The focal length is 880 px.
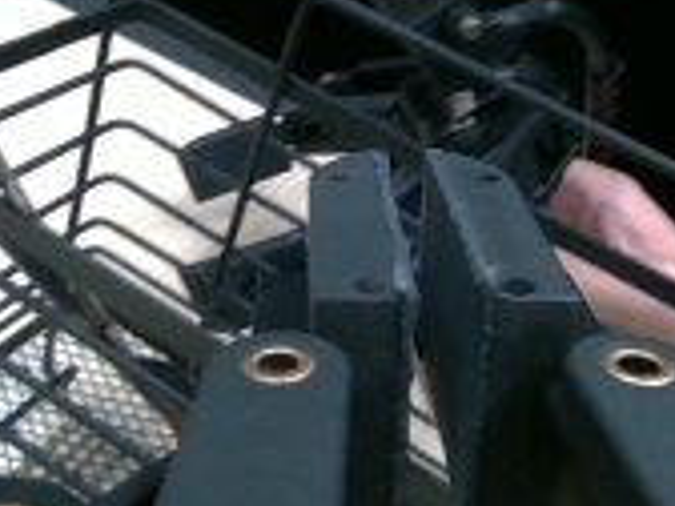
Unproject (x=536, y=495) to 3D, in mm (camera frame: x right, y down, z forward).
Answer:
(18, 22, 81)

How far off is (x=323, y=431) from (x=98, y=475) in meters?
0.207

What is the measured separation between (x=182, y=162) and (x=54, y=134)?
0.273ft

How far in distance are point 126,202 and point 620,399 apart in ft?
0.988

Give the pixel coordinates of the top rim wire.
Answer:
[600,259]

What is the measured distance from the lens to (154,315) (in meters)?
0.130

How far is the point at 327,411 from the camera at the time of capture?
0.067m

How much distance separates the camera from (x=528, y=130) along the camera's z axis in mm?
256

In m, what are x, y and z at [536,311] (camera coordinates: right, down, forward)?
(0.017, 0.005, 0.076)

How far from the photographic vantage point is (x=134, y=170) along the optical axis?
0.368m

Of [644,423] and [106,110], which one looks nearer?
[644,423]

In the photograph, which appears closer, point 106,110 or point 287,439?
point 287,439

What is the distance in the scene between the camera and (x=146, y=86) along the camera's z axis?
415 mm

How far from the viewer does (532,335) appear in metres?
0.077

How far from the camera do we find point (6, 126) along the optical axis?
36.5cm

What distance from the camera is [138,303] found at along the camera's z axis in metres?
0.130

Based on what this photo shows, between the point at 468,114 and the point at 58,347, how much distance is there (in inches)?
5.94
